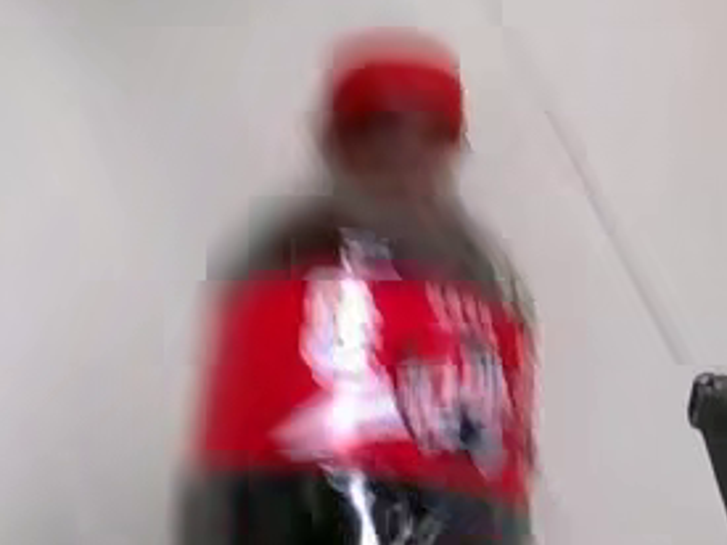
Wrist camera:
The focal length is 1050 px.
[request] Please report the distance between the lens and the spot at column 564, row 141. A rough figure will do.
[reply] It's 285 millimetres away.
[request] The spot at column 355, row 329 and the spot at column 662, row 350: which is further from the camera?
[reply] The spot at column 662, row 350.
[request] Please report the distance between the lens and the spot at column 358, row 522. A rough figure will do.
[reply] I'd say 155 millimetres.
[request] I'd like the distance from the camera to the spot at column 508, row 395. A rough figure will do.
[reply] It's roughly 177 millimetres from the lens.
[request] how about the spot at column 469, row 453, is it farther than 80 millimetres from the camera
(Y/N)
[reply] Y
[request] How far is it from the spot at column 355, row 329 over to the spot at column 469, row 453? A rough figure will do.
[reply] Close to 26 millimetres.
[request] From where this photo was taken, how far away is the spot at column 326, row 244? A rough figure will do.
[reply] 180 millimetres from the camera.
